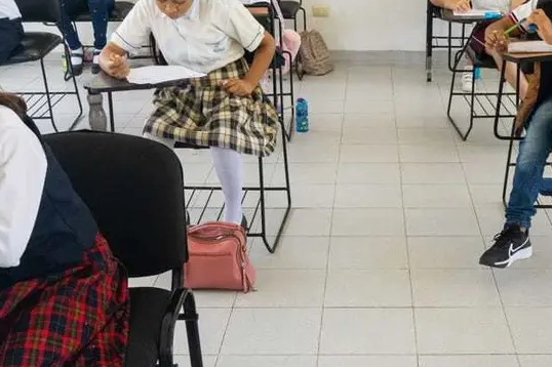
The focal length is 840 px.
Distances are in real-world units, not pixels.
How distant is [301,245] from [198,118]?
2.13 feet

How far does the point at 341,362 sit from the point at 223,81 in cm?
121

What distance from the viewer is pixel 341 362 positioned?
100 inches

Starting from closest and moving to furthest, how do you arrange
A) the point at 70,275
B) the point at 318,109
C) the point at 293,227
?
the point at 70,275 → the point at 293,227 → the point at 318,109

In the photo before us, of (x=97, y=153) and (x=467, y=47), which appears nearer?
(x=97, y=153)

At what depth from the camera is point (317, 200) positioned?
3.87 m

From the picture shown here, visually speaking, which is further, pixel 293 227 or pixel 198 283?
pixel 293 227

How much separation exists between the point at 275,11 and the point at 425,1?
2.68m

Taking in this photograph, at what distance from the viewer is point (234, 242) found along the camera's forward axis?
2.97 metres

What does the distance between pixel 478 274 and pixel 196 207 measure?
134 centimetres

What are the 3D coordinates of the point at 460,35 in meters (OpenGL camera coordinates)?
(1.46, 1.17, -6.67)

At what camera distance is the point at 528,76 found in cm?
324

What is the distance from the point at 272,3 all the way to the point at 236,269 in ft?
5.88

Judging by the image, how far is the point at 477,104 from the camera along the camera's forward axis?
212 inches

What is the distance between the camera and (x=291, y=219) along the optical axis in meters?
3.66

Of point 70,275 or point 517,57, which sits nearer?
point 70,275

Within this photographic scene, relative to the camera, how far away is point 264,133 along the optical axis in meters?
3.19

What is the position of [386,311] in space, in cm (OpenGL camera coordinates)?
(38, -44, -284)

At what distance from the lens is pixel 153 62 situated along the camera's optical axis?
3347 mm

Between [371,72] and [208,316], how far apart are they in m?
3.95

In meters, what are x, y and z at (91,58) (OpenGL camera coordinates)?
(-1.25, 0.85, -6.10)

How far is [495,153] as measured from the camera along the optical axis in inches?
174

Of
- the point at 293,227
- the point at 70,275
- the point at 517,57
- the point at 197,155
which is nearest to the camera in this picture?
the point at 70,275
